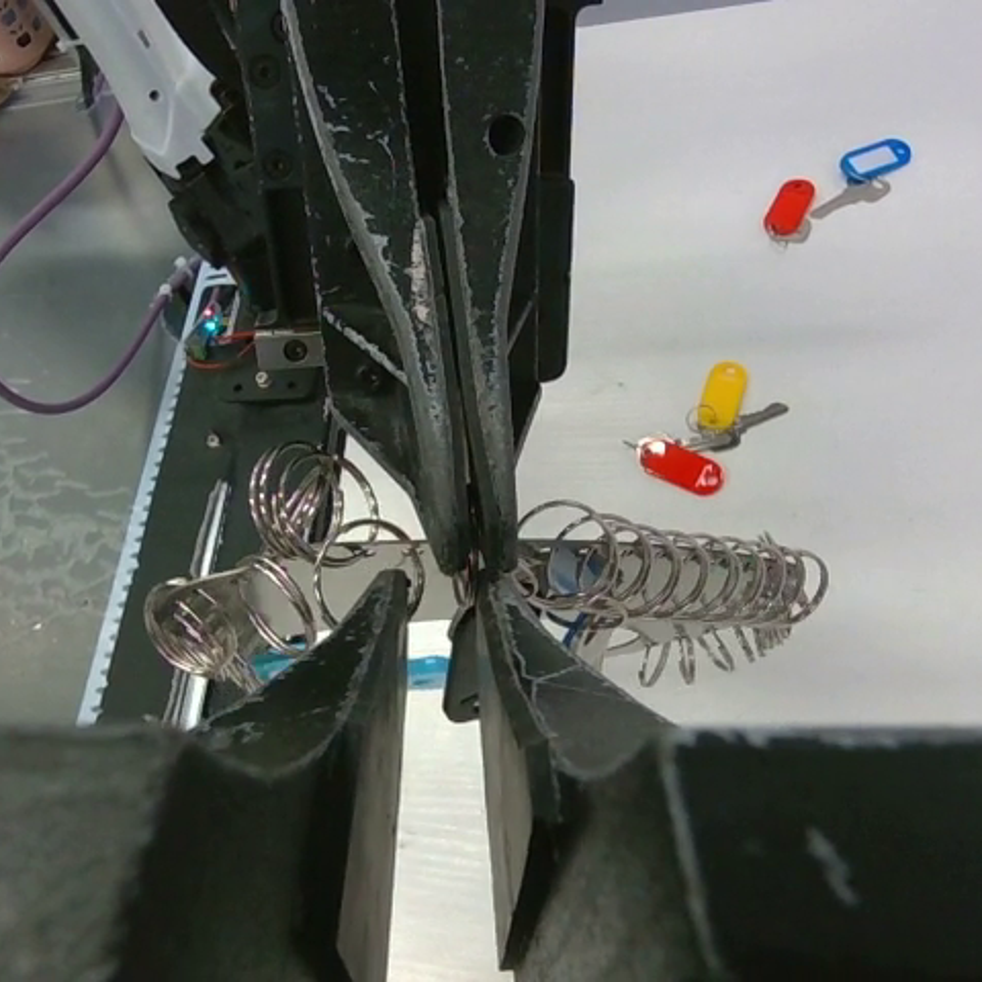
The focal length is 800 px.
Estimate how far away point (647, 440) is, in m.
0.472
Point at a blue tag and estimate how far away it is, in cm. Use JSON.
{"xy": [882, 158], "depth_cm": 51.9}
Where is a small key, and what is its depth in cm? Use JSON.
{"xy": [858, 193], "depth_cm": 51.8}
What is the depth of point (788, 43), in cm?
58.7
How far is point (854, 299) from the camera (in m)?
0.485
